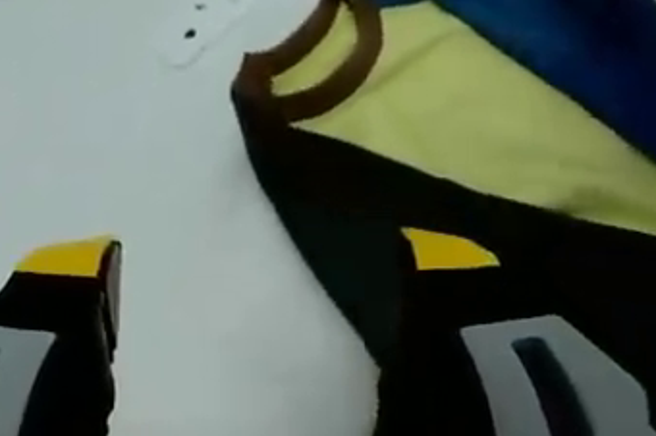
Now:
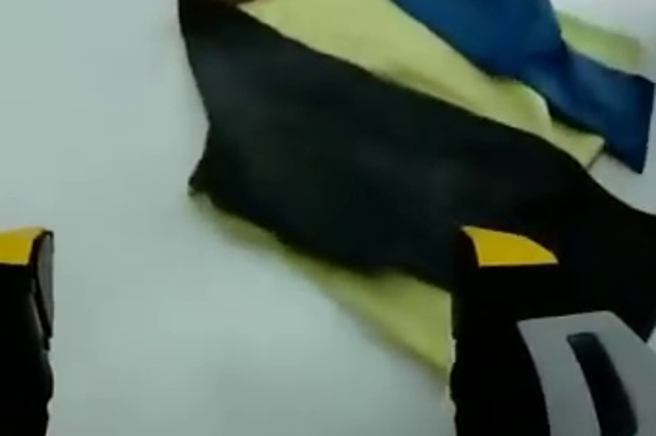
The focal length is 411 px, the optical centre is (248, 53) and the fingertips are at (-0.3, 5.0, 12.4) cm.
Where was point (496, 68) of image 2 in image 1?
out of view
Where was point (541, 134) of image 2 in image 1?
out of view
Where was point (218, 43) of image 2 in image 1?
[329, 216]
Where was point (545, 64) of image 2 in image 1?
out of view
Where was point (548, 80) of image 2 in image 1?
out of view
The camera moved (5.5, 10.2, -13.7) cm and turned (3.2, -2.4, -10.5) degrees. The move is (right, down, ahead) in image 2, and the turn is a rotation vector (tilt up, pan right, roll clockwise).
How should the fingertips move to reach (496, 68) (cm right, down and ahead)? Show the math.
Same point in image 1: out of view, so can't triangulate
Depth ≈ 25.6 cm
Right of the camera ≈ 17.8 cm
Down from the camera ≈ 1.1 cm
From the fingertips = (right, down, depth) − fingertips = (17.8, 1.1, 25.6) − (-0.3, 5.0, 12.4) = (18.1, -3.9, 13.2) cm
Between the fingers? no
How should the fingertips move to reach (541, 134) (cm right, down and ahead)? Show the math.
Same point in image 1: out of view, so can't triangulate
Depth ≈ 19.9 cm
Right of the camera ≈ 17.7 cm
Down from the camera ≈ 4.9 cm
From the fingertips = (right, down, depth) − fingertips = (17.7, 4.9, 19.9) − (-0.3, 5.0, 12.4) = (18.0, -0.1, 7.5) cm
Between the fingers? no
